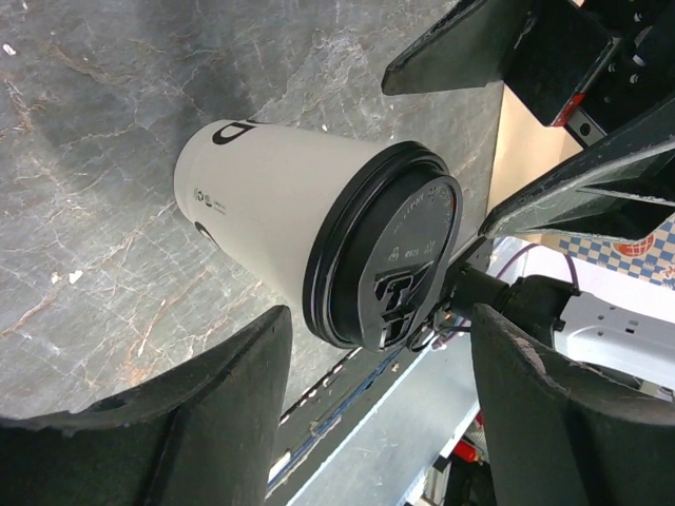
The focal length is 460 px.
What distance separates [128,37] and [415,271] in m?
0.149

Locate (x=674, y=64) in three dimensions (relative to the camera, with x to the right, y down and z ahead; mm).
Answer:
(132, -74, 164)

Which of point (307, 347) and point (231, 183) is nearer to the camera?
point (231, 183)

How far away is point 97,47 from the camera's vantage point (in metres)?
0.185

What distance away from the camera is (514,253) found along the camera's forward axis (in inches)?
27.26

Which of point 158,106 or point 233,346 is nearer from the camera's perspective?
point 233,346

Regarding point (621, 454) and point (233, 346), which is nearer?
point (621, 454)

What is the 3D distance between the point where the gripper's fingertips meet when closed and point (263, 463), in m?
0.057

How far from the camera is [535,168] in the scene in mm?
505

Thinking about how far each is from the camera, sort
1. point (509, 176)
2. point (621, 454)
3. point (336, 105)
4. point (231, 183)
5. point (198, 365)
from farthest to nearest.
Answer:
point (509, 176) → point (336, 105) → point (231, 183) → point (198, 365) → point (621, 454)

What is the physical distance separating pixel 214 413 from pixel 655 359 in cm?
45.1

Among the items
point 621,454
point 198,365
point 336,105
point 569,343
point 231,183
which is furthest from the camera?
point 569,343

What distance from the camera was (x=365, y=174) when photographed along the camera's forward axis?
16.2 centimetres

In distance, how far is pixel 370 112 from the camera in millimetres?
324

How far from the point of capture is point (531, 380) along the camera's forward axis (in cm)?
8.3

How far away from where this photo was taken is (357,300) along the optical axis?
0.160 metres

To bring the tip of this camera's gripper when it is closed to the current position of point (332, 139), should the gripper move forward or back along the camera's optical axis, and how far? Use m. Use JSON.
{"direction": "forward", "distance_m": 0.047}

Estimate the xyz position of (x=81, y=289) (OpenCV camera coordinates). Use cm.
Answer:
(-11.4, 1.6, 21.7)

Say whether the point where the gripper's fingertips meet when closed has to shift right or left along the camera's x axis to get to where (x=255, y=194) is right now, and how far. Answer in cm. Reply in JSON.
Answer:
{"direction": "left", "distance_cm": 4.6}

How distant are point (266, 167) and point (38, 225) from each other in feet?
0.305

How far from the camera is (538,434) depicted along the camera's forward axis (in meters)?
0.079

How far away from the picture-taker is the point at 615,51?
0.611 feet

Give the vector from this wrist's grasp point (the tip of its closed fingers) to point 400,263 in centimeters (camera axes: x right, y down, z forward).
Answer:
(1.1, -1.5, 2.8)

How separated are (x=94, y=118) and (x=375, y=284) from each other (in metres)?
0.132

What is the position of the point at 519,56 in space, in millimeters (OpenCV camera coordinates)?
(92, -99, 221)

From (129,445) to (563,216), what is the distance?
0.542 ft

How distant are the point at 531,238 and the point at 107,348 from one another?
19.39 inches
